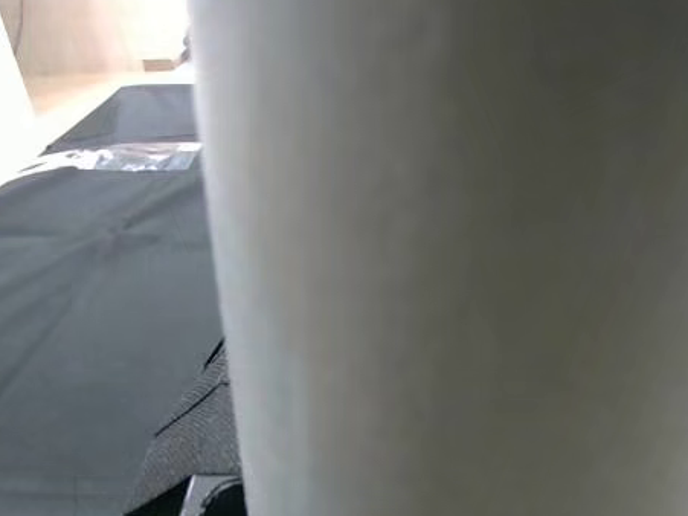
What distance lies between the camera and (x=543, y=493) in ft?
0.18

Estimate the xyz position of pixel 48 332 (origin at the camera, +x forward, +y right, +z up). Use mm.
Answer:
(336, -157, -39)

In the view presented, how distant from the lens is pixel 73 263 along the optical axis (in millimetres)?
390

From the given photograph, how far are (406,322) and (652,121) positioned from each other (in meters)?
0.02

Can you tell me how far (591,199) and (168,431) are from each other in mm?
55

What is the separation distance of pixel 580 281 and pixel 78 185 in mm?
501

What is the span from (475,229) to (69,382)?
0.991ft

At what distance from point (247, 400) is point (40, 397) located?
27.5 cm

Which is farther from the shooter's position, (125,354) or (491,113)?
(125,354)

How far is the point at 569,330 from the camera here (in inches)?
1.86

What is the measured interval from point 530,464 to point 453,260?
20 mm

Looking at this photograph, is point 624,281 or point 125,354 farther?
point 125,354

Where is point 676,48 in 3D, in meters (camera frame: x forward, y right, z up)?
(0.038, 0.021, 0.014)

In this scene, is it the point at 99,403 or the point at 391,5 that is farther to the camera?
the point at 99,403

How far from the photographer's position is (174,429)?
7.4 cm

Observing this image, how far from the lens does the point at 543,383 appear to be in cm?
4.9

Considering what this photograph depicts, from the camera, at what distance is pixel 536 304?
46mm

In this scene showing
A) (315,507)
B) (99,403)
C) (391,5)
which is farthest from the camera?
(99,403)

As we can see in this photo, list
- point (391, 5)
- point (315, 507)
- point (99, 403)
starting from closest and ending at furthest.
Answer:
point (391, 5)
point (315, 507)
point (99, 403)

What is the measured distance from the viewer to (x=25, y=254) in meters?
0.40

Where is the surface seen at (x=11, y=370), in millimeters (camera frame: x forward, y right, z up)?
(313, -164, -55)

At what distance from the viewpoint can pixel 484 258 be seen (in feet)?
0.15

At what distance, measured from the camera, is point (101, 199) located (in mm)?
465
